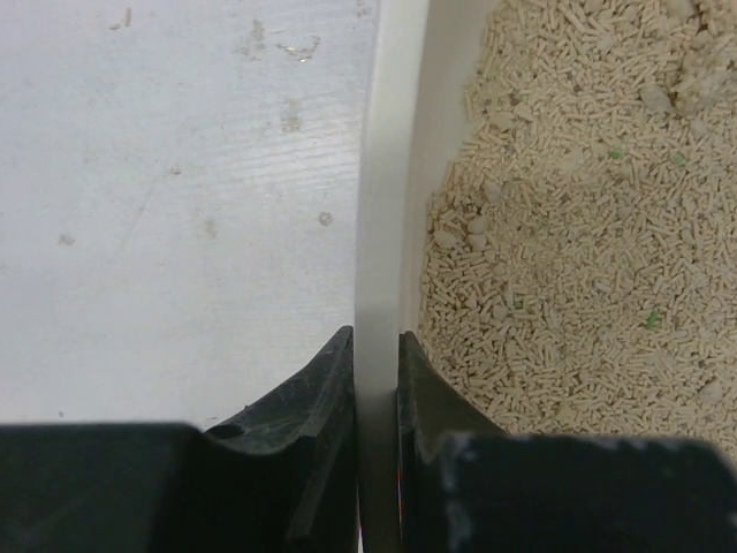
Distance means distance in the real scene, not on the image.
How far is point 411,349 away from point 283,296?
0.141 meters

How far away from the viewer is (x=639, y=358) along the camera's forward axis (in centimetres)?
19.3

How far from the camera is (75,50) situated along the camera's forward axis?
0.246m

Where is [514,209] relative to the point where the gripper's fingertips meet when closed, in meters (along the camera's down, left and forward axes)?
(-0.044, -0.052, 0.038)

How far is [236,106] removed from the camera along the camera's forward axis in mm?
239

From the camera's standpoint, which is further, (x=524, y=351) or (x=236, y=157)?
(x=236, y=157)

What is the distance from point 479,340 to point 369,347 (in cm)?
9.0

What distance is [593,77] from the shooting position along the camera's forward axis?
0.182 meters

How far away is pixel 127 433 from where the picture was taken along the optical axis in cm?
3.6

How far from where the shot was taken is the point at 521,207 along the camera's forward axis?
18.7cm

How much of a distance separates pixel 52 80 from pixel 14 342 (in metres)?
0.141

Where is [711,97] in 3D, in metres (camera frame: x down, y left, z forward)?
(-0.067, -0.129, 0.179)

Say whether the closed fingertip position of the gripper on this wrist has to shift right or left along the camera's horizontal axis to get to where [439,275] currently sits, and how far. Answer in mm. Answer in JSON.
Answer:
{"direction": "right", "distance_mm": 24}

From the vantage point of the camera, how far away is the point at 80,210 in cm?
26.0

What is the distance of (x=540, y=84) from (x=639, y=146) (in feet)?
0.147

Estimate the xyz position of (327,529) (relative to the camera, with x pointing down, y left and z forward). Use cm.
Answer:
(4.1, 0.6, 8.0)

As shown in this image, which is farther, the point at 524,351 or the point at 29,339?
the point at 29,339

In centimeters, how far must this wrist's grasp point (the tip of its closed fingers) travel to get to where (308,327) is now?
10.9

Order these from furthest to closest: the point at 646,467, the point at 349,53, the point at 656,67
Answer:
1. the point at 349,53
2. the point at 656,67
3. the point at 646,467

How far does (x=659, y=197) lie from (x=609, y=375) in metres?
0.072

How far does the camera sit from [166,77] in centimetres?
24.1

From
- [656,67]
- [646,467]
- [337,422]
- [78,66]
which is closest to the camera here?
[646,467]

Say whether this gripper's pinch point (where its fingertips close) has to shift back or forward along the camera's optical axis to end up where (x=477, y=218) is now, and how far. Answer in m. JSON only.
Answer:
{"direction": "forward", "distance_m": 0.038}

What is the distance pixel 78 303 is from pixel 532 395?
0.233 meters

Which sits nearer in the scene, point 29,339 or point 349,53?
point 349,53

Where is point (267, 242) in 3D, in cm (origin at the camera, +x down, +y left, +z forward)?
(-1.7, 4.9, 24.8)

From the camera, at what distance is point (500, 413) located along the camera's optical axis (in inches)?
7.74
